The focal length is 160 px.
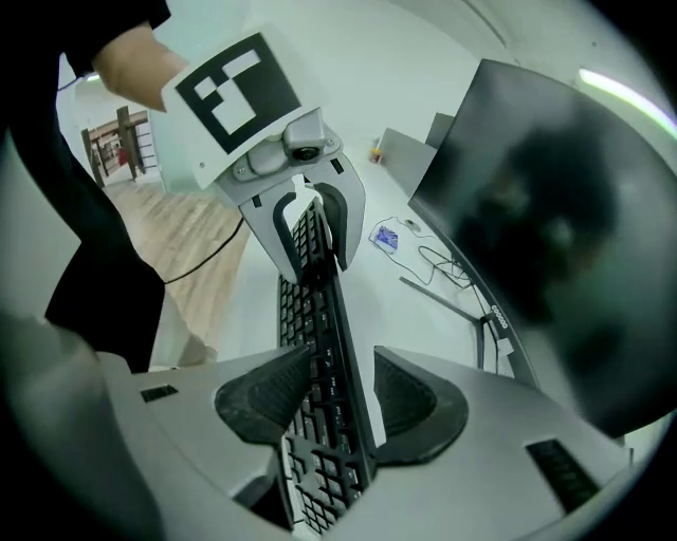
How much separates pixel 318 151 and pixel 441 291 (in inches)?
15.74

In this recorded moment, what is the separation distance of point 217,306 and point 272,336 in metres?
0.991

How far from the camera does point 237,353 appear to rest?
176 mm

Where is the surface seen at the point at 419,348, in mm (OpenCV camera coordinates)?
(138, 140, 249)

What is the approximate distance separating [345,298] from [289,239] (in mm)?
164

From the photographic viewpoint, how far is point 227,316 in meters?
0.200

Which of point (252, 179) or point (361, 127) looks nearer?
point (252, 179)

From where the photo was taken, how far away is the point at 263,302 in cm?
23.0

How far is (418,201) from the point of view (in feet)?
1.084

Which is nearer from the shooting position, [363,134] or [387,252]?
[387,252]

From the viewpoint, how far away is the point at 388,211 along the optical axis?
0.545 metres

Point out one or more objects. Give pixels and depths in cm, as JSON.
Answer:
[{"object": "keyboard", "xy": [318, 318], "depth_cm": 13.7}]

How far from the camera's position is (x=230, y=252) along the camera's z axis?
1.134m

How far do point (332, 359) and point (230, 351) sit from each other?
0.534ft

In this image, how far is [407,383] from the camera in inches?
2.52

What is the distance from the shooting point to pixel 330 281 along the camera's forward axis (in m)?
0.143

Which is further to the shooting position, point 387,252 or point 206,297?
point 206,297

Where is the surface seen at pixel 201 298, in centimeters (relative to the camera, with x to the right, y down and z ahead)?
(-93.8, 19.8, 86.3)
